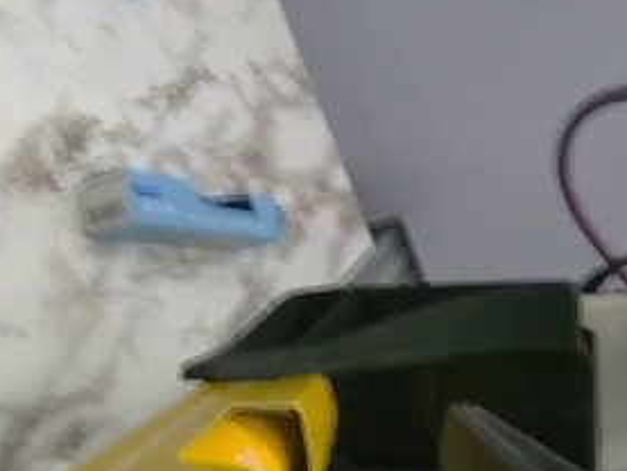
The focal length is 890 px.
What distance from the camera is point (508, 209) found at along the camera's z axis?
0.841 metres

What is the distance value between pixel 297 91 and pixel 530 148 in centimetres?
21.3

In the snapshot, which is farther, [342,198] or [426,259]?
[426,259]

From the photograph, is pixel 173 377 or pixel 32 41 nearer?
pixel 32 41

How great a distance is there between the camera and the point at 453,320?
27.4cm

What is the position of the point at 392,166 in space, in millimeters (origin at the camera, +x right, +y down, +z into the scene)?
(74, -64, 864)

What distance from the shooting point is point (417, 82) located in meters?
0.827

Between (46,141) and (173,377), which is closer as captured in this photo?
(46,141)

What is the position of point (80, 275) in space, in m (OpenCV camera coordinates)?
(-0.133, 0.023, 0.496)

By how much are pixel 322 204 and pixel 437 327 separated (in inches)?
20.00

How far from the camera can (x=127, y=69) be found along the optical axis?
0.581 metres

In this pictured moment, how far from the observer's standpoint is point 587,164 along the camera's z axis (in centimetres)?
79.5

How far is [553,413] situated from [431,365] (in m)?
0.042

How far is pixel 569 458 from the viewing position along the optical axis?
0.285 metres

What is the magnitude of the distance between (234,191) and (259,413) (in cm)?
45.1

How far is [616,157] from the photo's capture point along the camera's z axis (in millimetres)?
785

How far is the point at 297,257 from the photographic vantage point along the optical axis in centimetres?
71.6

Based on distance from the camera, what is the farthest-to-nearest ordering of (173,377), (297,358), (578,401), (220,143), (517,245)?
1. (517,245)
2. (220,143)
3. (173,377)
4. (578,401)
5. (297,358)

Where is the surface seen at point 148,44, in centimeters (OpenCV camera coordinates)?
(-11.3, -12.9, 60.8)

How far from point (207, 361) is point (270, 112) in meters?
0.498

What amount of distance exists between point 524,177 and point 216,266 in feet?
1.106

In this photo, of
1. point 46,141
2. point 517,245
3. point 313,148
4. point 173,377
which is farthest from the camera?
point 517,245

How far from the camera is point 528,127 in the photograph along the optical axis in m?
0.807
